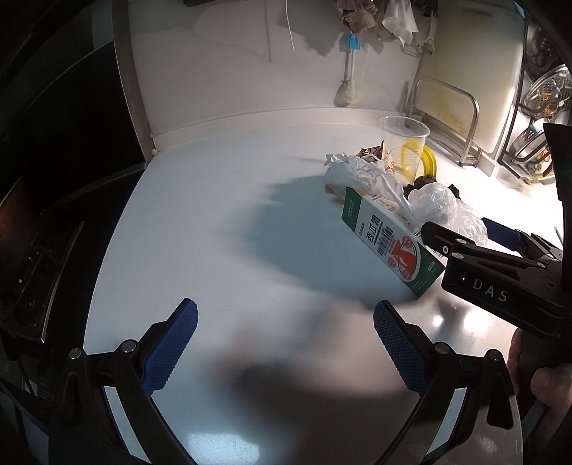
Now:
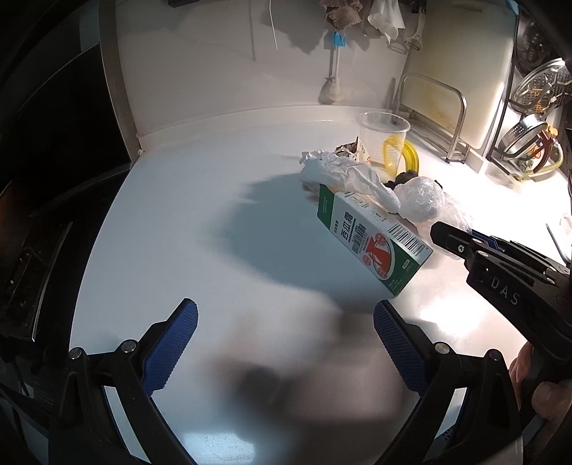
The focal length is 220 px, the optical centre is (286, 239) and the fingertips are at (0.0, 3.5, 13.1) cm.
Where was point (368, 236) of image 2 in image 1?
[395, 239]
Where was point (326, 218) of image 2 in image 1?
[351, 221]
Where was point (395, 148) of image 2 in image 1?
[414, 153]
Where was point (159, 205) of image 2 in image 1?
[177, 206]
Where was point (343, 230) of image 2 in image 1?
[368, 233]
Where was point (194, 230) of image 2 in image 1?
[210, 231]
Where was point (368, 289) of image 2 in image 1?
[392, 290]
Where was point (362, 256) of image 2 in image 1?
[387, 259]
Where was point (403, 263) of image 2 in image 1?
[428, 265]
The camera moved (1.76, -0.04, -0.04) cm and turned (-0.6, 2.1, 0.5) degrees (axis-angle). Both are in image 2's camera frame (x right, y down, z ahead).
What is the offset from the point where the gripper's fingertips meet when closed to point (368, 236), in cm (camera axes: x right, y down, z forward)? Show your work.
Same point in image 1: (395, 239)
Lens distortion: too large to triangulate
Depth ≈ 17.7 cm
Right of the camera ≈ 7.0 cm
Down from the camera ≈ -0.2 cm
Offset = (right, down, depth) - fingertips = (7.0, -0.2, 17.7) - (0.0, 3.5, 13.1) = (7.0, -3.7, 4.6) cm
If I closed now, would that point be between the fingertips? no
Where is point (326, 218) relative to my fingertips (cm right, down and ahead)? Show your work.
Same point in image 1: (351, 221)
Lens distortion: too large to triangulate
Depth ≈ 22.7 cm
Right of the camera = (x - centre x) * depth / focal length = (326 - 286) * 22.7 / 220 = 4.1 cm
Down from the camera = (y - centre y) * depth / focal length = (218 - 239) * 22.7 / 220 = -2.2 cm
Offset = (right, down, depth) - fingertips = (4.1, -2.2, 22.7) - (0.0, 3.5, 13.1) = (4.1, -5.7, 9.6) cm
If I closed now, would that point be between the fingertips? no
